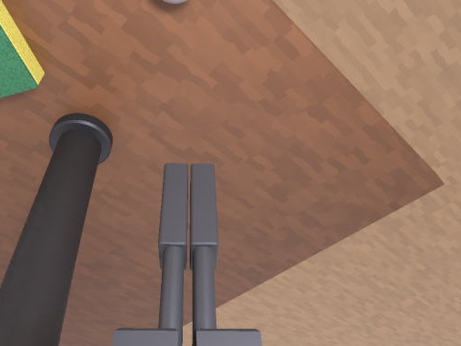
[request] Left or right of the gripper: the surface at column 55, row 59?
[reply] left
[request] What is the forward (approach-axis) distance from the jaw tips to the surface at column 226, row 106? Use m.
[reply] around 0.324 metres
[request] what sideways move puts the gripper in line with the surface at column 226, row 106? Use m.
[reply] 0.049 metres right
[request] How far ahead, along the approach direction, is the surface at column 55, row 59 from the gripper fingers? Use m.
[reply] around 0.323 metres
